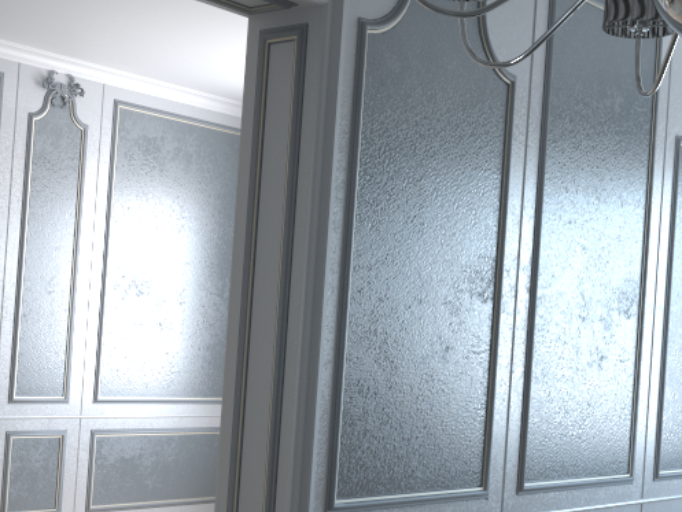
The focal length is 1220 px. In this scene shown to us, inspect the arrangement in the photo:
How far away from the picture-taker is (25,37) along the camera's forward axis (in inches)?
264

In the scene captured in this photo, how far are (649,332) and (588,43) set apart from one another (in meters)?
1.22

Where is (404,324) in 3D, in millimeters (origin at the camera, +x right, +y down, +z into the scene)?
(195, 212, 3745)

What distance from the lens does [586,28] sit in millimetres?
4529

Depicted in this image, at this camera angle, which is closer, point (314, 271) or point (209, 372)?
point (314, 271)

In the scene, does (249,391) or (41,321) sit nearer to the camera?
(249,391)

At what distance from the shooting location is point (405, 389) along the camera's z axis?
3.75 m

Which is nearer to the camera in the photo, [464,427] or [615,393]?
[464,427]

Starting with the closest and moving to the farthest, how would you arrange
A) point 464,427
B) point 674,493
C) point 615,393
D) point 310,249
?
point 310,249 → point 464,427 → point 615,393 → point 674,493

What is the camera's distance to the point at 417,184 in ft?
12.4

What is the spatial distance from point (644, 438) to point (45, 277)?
371 cm

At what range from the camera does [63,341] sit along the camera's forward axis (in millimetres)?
7175

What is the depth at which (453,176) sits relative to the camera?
12.9ft

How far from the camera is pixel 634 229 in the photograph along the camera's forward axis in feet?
15.9

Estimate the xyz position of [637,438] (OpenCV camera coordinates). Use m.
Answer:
(1.20, 0.74, 4.88)

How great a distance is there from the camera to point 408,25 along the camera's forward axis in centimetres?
374

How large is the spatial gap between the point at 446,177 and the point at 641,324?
1.41m

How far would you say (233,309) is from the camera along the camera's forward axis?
362 centimetres

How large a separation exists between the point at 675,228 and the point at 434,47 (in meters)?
1.76

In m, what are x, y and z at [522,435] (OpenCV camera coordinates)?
(0.64, 0.63, 4.24)

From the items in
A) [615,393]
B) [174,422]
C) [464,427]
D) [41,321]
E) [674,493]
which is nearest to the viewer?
[464,427]

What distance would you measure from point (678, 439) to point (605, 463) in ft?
2.04

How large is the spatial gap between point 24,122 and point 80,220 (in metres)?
0.66
